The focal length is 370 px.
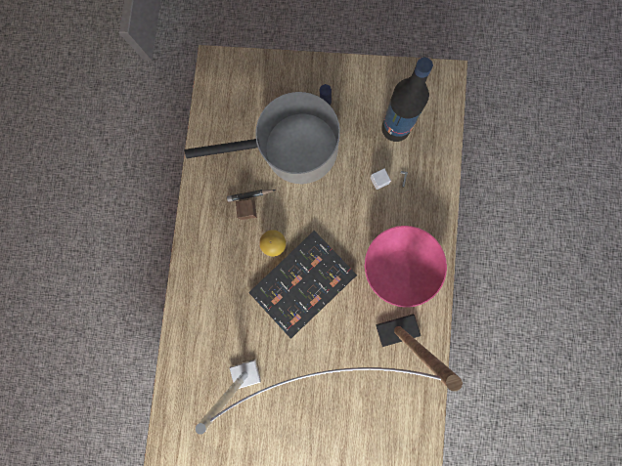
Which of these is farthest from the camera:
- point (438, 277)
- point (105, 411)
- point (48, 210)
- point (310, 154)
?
point (48, 210)

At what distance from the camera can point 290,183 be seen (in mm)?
972

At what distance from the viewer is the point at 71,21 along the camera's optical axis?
78.02 inches

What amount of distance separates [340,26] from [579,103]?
48.53 inches

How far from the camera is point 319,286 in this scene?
3.028 feet

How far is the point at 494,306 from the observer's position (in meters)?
1.714

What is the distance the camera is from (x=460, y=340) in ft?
5.604

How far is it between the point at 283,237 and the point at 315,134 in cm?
29.3

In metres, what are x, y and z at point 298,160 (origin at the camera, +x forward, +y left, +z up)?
(0.972, 0.032, 0.192)

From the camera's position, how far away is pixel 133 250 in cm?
184.0

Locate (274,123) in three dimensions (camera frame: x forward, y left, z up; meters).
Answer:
(0.969, 0.097, 0.290)

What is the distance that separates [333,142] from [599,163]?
5.012 feet

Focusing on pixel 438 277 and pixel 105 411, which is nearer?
pixel 438 277

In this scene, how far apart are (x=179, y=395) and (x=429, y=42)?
190.3 cm

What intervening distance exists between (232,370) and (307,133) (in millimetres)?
642

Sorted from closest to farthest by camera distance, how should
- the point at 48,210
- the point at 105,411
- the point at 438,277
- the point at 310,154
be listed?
the point at 438,277
the point at 310,154
the point at 105,411
the point at 48,210

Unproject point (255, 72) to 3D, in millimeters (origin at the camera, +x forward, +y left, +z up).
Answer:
(1007, 152, 440)

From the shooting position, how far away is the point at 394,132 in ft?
2.978

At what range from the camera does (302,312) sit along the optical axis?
91.9 cm

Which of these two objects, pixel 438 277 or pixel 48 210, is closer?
pixel 438 277

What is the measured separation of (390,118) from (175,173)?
1.334 metres

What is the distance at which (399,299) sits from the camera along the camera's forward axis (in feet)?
2.928
